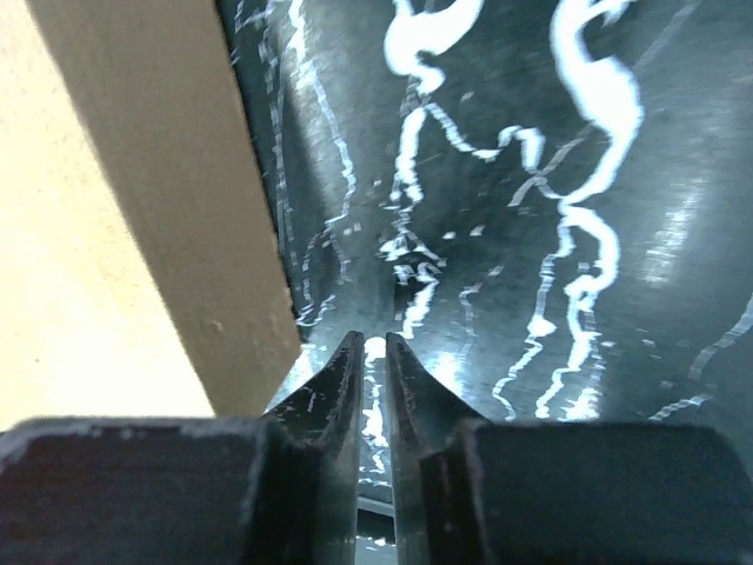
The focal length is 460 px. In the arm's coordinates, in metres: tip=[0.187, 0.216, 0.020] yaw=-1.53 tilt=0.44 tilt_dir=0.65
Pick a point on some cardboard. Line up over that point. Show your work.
Cardboard: pixel (145, 297)
Going straight down, the gripper lands at: (386, 323)
Error right in the picture ≈ -0.043 m
Error up in the picture ≈ 0.037 m
Picture right, in the arm's axes = (cos(yaw), sin(yaw)) = (cos(-1.53), sin(-1.53)) = (0.041, -0.999)
Picture up, in the arm's axes = (-sin(yaw), cos(yaw)) = (0.999, 0.041)
Move = error right · picture right + error up · picture up = -0.043 · (0.041, -0.999) + 0.037 · (0.999, 0.041) = (0.035, 0.044) m
Target = tip + move = (0.187, 0.216) + (0.035, 0.044) = (0.222, 0.260) m
Distance to move = √(0.035² + 0.044²) = 0.056 m
Lined up already (within 0.02 m)? 0.056 ≥ 0.02, so no
